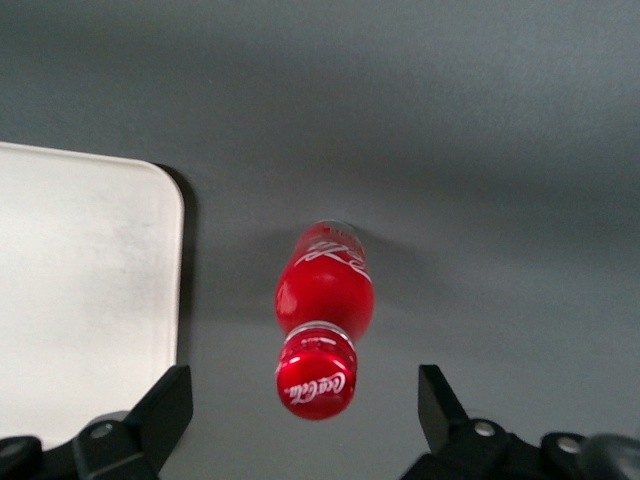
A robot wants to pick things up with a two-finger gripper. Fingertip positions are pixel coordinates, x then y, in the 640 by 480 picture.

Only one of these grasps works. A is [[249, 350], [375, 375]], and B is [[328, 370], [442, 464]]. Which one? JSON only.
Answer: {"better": "A", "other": "finger_hits_object"}

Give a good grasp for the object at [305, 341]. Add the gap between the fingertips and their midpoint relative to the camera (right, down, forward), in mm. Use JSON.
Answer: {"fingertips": [[255, 339], [380, 344]], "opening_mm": 49, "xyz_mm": [-3, 40, 151]}

